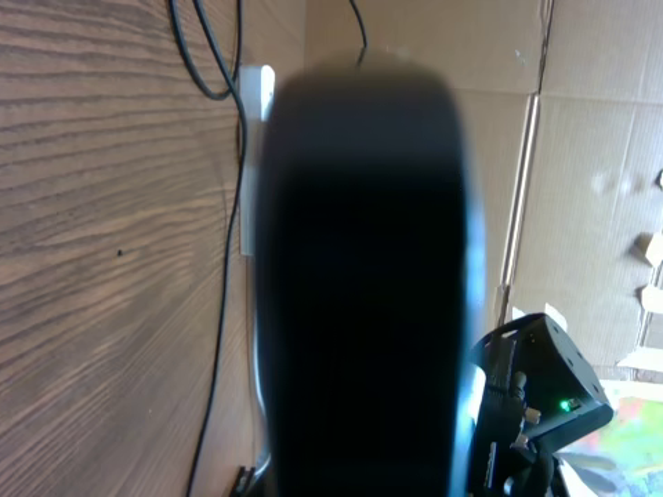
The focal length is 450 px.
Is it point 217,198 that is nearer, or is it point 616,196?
point 217,198

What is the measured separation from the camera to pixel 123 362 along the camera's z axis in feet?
0.935

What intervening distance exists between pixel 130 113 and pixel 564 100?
0.827 m

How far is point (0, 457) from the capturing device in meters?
0.194

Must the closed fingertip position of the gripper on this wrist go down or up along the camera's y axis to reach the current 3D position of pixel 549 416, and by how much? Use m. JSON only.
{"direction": "down", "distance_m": 0.059}

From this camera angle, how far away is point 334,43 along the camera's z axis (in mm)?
845

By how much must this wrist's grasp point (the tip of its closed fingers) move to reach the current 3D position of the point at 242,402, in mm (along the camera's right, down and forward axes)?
(-116, 157, 469)

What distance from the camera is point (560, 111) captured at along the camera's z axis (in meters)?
0.840

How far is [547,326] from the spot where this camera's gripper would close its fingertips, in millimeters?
195

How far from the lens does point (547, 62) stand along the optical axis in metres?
0.820

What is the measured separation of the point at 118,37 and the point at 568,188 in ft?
2.831

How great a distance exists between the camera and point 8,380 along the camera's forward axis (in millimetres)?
195

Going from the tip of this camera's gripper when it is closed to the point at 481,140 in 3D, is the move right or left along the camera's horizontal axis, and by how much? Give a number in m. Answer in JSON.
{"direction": "right", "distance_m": 0.290}

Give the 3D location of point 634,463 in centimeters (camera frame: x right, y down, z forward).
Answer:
(73.9, 52.4, 102.7)

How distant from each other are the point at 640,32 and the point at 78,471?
1040mm

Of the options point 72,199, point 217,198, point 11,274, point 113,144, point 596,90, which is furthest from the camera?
point 596,90

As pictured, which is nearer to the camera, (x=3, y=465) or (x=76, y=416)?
(x=3, y=465)

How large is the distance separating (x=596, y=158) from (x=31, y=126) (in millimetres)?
938

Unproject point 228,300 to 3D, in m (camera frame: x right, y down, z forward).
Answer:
(-0.107, 0.054, 0.482)

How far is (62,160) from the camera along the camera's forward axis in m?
0.218

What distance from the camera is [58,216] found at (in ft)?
0.714

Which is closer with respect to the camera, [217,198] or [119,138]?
[119,138]

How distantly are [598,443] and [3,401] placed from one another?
1.205 metres

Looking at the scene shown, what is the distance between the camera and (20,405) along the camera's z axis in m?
0.202

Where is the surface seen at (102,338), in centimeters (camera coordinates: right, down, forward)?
(-12.7, 5.0, 26.0)

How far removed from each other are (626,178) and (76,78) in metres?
0.963

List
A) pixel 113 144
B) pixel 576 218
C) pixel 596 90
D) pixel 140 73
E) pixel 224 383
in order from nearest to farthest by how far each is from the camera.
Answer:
pixel 113 144
pixel 140 73
pixel 224 383
pixel 596 90
pixel 576 218
